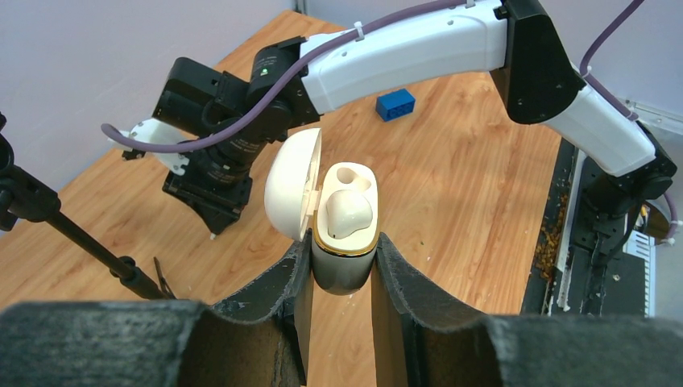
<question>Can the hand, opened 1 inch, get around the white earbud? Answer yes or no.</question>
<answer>Yes.</answer>
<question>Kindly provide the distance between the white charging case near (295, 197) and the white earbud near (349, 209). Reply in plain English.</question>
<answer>Close to 0.7 inches.</answer>
